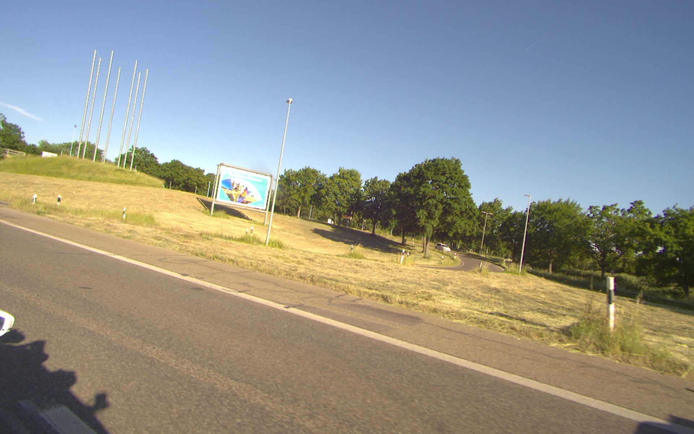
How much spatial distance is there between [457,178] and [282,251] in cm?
3396

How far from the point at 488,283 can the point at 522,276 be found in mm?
14951

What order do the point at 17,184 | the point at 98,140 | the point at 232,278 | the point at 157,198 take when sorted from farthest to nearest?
1. the point at 98,140
2. the point at 157,198
3. the point at 17,184
4. the point at 232,278

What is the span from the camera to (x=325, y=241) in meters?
57.7

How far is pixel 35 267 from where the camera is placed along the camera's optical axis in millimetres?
6585

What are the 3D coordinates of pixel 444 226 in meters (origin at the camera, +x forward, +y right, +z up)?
(50.90, 13.66, 0.03)

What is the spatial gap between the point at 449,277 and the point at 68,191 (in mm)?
45320

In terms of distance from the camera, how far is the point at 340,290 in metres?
8.50

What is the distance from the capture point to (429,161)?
5111 centimetres

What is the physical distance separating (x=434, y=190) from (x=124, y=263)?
5083cm

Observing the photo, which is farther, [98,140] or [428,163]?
[98,140]

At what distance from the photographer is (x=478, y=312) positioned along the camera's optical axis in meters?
8.20

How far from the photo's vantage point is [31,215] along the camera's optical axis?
57.9 feet

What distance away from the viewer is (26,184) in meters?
42.9

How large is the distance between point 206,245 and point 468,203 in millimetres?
38555

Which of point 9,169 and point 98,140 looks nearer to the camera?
point 9,169

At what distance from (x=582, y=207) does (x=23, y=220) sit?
75.5 meters

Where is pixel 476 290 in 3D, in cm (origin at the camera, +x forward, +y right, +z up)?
(1882, 673, -323)

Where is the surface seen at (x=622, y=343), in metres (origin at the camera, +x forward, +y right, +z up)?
(5.98, 4.59, -1.88)

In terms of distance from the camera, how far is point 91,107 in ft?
212

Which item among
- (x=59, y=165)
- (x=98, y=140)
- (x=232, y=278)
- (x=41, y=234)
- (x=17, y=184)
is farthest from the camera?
(x=98, y=140)

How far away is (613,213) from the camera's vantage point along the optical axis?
2229 inches

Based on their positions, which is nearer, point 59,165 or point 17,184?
point 17,184
